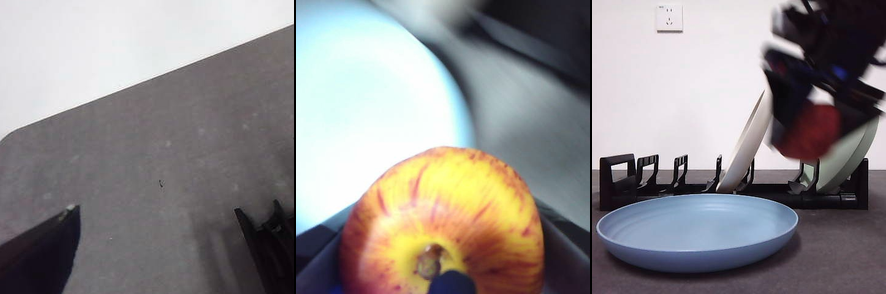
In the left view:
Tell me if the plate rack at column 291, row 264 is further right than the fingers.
Yes
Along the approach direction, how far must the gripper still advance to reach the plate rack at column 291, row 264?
0.27m
